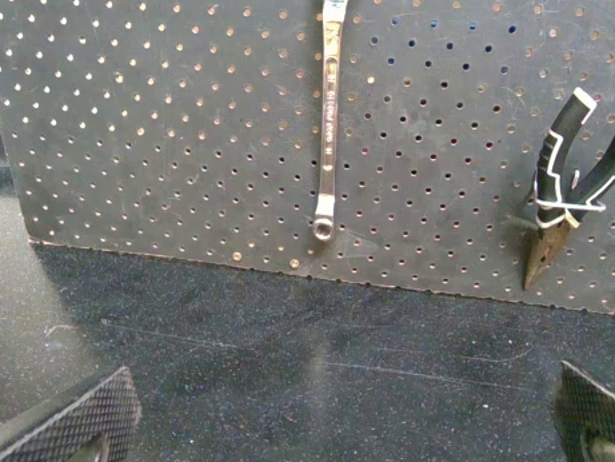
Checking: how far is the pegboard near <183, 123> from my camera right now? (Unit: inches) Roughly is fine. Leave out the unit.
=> 14
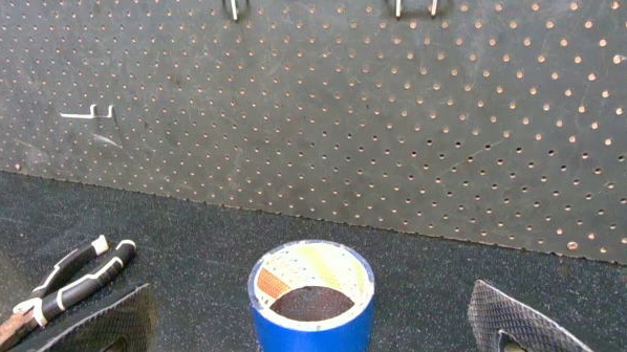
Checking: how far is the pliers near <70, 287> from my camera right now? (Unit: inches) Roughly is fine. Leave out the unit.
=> 12
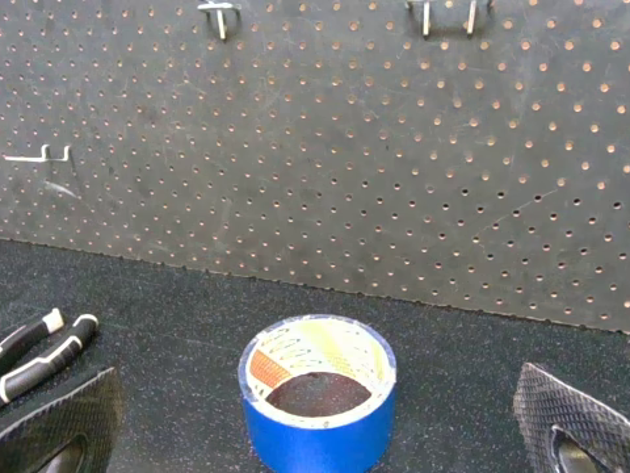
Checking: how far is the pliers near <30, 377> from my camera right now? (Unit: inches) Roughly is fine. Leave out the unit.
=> 12
